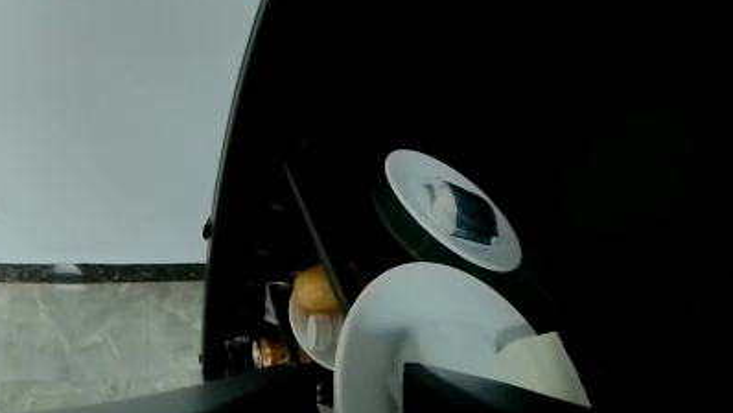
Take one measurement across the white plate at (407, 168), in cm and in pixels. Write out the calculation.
Real size: about 14.4 cm
Opposite edges: (389, 155), (516, 264)
Size in the image = sqrt((516 - 389)^2 + (264 - 155)^2) = 167 px
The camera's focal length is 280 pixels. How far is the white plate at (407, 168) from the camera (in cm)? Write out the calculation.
Distance = focal length * real size / size in the image = 280 * 14.4 / 167 = 24.1 cm
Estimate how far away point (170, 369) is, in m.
0.562
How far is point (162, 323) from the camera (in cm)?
62.5
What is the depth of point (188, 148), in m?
0.463
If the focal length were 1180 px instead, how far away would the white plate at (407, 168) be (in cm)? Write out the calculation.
Distance = focal length * real size / size in the image = 1180 * 14.4 / 167 = 101.7 cm
